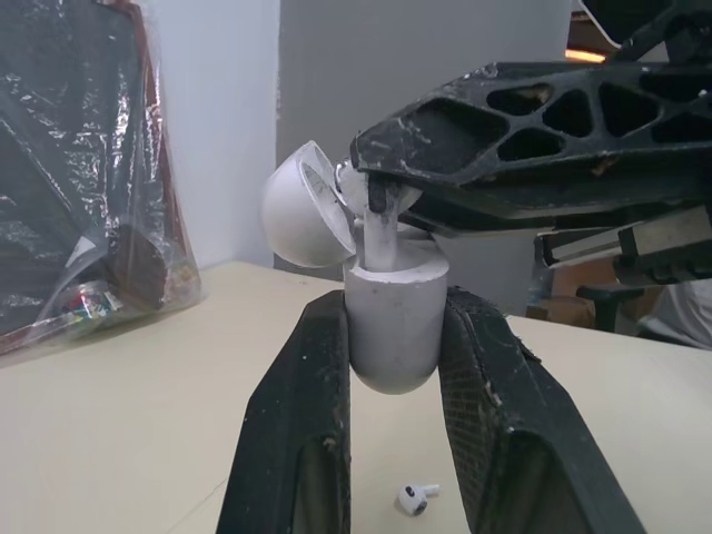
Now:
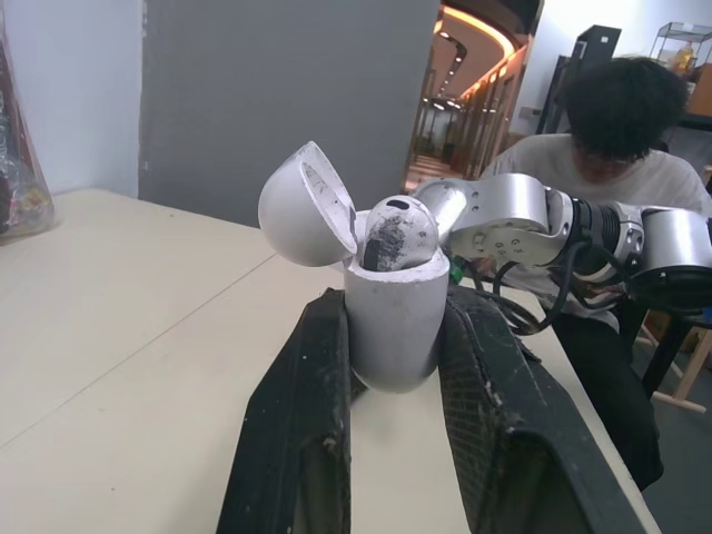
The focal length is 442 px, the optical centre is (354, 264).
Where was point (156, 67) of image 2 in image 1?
[284, 148]
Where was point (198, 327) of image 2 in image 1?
hidden
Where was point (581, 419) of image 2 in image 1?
on the gripper
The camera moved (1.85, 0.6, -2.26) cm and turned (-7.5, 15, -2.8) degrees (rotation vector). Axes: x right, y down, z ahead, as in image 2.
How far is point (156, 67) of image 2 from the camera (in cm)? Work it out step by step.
Match in image 1: (284, 148)
Lens distortion: small
Without the rotation = (284, 148) rotated by (7.5, -15, 2.8) degrees = (159, 64)
Disparity in x = 159 − 156 = 3 px, too small to triangulate
Depth by eye ≈ 82.7 cm
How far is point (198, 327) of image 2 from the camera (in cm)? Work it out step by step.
Match in image 1: hidden, so can't triangulate
Depth by eye ≈ 38.7 cm
